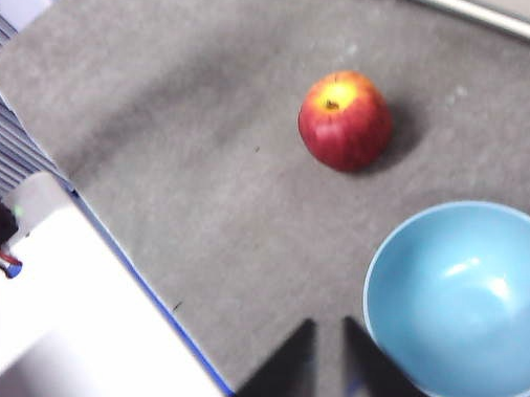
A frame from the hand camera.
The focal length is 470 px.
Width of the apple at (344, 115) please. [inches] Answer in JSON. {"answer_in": 3.0}
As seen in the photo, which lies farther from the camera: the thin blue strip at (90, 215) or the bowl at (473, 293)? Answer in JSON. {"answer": "thin blue strip"}
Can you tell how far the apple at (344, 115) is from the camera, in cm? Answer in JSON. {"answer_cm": 35.1}
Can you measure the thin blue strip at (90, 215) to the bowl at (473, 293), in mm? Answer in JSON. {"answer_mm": 377}
